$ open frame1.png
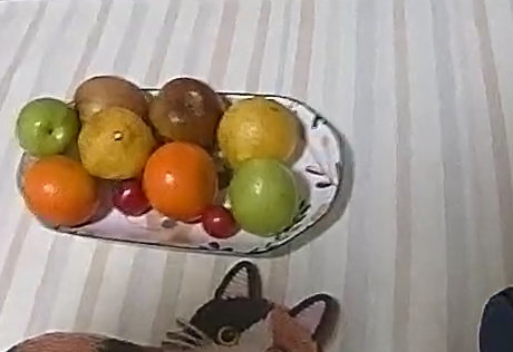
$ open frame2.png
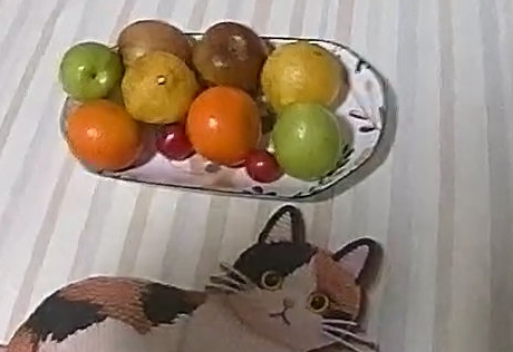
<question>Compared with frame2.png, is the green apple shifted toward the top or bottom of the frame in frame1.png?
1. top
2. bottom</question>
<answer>2. bottom</answer>
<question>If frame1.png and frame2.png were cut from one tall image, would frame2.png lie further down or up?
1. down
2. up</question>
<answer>1. down</answer>
